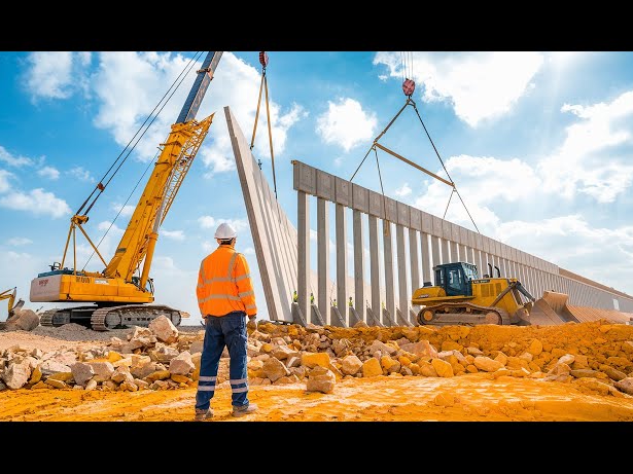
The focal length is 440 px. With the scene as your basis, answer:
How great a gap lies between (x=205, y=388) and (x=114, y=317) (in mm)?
11954

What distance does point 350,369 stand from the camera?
6.23 metres

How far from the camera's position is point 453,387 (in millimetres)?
5375

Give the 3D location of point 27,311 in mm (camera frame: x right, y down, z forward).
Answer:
(-9819, 2515, 14884)

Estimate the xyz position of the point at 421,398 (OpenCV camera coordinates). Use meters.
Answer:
(1.10, 1.70, 4.65)

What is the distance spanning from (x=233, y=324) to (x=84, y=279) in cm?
1220

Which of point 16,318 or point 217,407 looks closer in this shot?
point 217,407

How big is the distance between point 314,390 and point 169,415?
1.57m

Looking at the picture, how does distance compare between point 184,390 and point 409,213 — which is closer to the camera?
point 184,390

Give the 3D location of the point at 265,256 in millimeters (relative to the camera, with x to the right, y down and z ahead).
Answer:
(-1324, 503, 11326)

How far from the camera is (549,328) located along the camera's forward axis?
8.45 m

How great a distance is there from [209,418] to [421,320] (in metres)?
10.9

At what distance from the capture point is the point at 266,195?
13.5 metres

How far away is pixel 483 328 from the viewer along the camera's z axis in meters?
8.80

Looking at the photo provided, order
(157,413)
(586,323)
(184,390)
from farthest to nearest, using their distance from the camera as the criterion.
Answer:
(586,323) > (184,390) > (157,413)

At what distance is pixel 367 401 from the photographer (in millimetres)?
4483

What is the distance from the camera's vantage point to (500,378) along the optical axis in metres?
6.01

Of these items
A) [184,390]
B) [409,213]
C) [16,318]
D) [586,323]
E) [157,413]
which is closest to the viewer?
[157,413]

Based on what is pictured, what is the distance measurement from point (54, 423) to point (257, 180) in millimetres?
10895

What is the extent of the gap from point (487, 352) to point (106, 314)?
1162cm

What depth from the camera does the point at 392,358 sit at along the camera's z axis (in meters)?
6.92

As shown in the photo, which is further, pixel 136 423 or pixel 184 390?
pixel 184 390

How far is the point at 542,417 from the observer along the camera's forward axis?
13.5 feet
